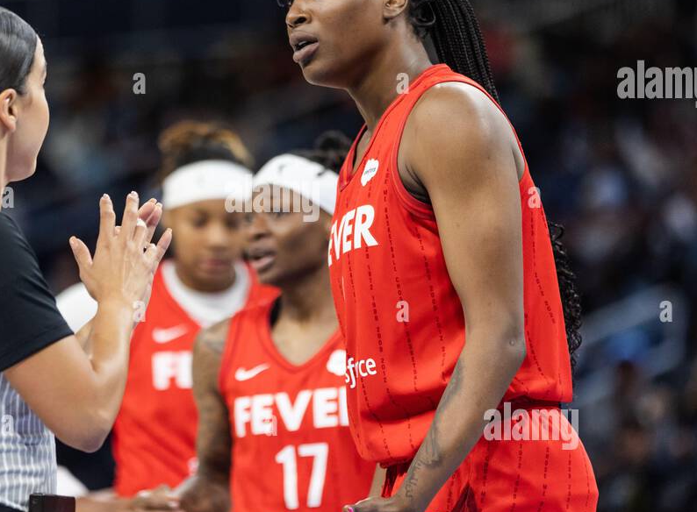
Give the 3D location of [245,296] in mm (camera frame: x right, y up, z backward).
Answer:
(-377, -149, -5474)

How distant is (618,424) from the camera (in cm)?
864

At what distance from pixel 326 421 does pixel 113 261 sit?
1361 millimetres

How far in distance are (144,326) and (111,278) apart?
2273mm

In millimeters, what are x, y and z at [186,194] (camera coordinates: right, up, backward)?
(-568, 217, -5237)

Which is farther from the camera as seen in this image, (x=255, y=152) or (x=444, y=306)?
(x=255, y=152)

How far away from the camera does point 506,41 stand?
1267 centimetres

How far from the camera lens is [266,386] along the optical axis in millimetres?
4322

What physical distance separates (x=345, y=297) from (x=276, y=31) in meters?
10.9

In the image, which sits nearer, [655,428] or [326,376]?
[326,376]

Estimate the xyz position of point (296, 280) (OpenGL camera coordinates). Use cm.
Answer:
(-15, -7, -442)

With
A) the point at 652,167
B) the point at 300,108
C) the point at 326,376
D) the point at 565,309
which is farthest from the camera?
the point at 300,108

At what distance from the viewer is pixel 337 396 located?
13.8 feet

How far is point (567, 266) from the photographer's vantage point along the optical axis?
334 cm

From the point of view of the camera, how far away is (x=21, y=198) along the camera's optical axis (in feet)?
40.6

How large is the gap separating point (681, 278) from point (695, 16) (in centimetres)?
503

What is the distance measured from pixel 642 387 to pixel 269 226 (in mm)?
4880

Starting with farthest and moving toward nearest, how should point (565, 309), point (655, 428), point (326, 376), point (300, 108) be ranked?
point (300, 108) > point (655, 428) > point (326, 376) > point (565, 309)

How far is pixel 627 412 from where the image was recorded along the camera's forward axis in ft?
28.4

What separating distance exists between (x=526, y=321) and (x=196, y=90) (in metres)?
10.3

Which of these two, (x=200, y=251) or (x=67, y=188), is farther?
(x=67, y=188)

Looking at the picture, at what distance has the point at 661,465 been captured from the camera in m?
8.29

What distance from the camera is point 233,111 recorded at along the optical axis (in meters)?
12.8
